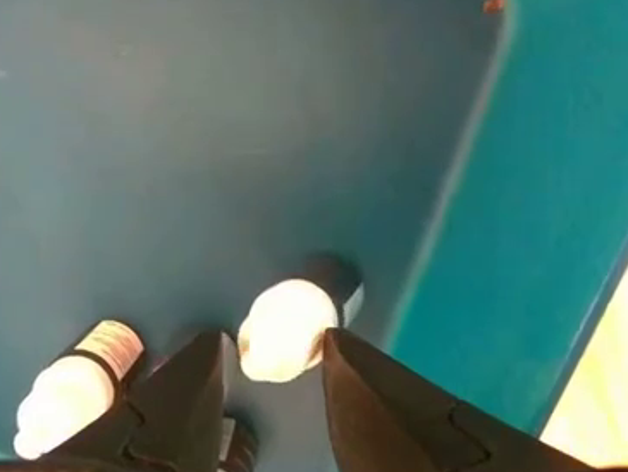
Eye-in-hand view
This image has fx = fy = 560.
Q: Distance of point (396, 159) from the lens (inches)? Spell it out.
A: five inches
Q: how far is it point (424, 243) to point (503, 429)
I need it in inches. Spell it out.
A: three inches
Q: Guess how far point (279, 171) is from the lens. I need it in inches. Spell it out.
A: five inches
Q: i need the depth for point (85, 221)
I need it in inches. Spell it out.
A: six inches
